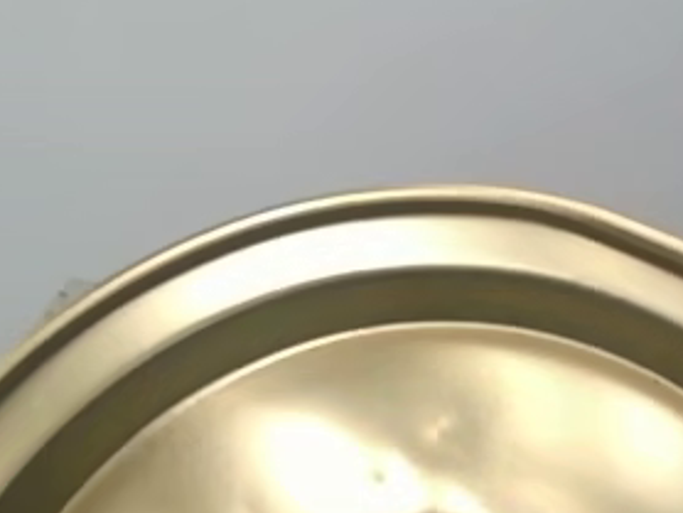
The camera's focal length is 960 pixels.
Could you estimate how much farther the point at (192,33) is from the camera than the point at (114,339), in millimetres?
334 millimetres.
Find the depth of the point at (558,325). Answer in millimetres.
147 millimetres.
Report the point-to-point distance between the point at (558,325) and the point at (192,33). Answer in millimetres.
373 millimetres.
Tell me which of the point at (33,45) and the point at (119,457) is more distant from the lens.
The point at (33,45).
